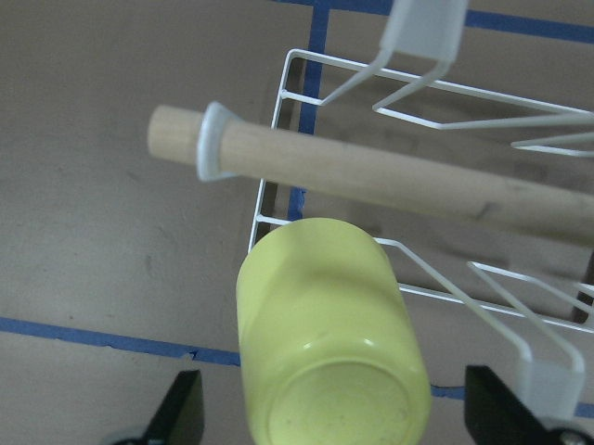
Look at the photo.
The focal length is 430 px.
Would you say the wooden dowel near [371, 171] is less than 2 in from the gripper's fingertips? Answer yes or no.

no

